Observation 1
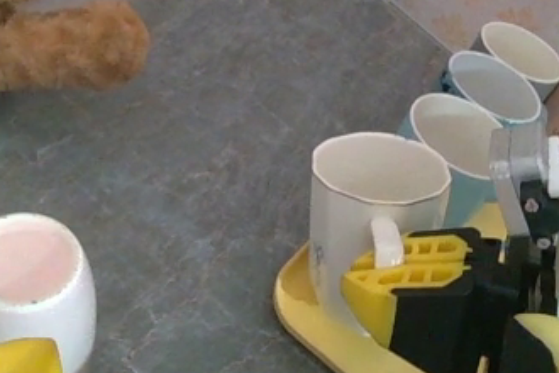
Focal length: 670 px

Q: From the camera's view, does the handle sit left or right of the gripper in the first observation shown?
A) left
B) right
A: B) right
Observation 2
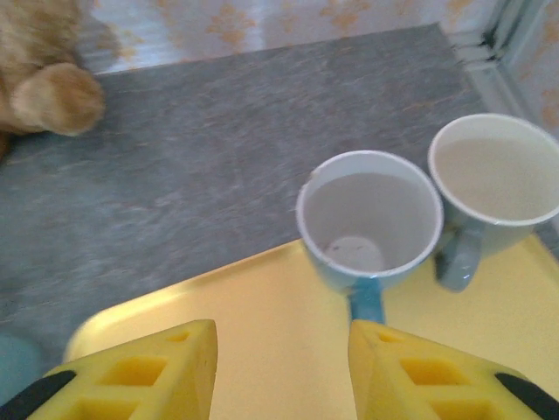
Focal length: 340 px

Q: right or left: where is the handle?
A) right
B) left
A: A) right
